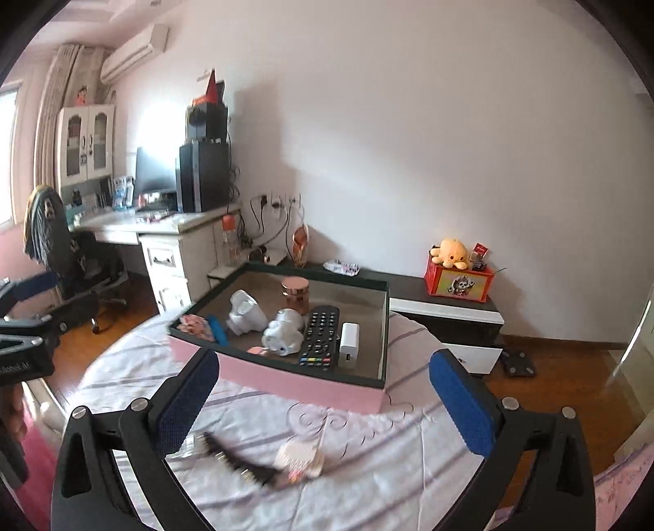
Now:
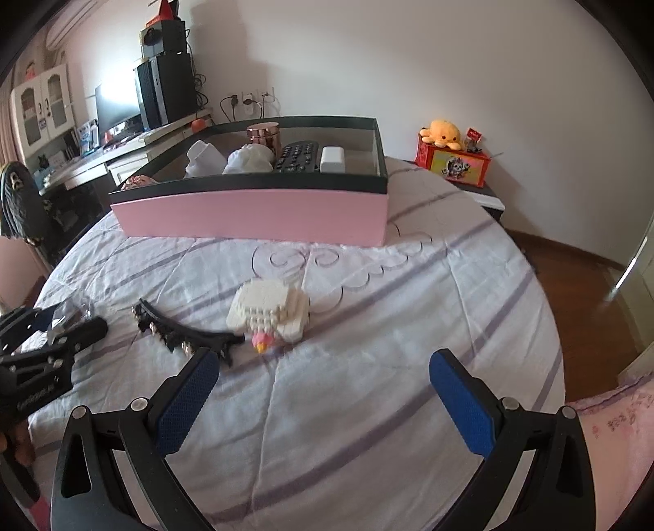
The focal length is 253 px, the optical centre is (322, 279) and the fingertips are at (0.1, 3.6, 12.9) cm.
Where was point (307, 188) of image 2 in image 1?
[328, 380]
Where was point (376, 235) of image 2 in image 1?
[373, 409]
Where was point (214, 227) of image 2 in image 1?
[258, 385]
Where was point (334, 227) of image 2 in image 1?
[345, 402]
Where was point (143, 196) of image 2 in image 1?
[197, 343]
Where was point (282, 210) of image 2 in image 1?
[311, 389]
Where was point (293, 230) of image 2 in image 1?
[316, 398]
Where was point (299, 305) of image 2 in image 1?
[320, 460]
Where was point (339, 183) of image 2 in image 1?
[351, 380]
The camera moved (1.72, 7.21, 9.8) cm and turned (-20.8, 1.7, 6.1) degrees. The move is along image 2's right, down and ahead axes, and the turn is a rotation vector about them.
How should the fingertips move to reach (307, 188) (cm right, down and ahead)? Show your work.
Same point in image 1: (328, 380)
Lens distortion: too large to triangulate
Depth by eye ≈ 16.5 cm
Right of the camera ≈ -1.0 cm
Down from the camera ≈ -6.2 cm
Offset = (right, down, depth) - fingertips = (-1.0, -6.2, 16.5) - (0.1, 3.6, 12.9) = (-1.1, -9.8, 3.6) cm
Would closing now pinch that exact spot? no
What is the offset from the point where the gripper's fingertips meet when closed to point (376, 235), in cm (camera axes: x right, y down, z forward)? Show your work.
Same point in image 1: (373, 409)
Lens distortion: too large to triangulate
Depth by eye ≈ 18.3 cm
Right of the camera ≈ 4.0 cm
Down from the camera ≈ -3.3 cm
Offset = (right, down, depth) - fingertips = (4.0, -3.3, 18.3) - (0.1, 3.6, 12.9) = (3.9, -6.9, 5.4) cm
Would closing now pinch that exact spot? no
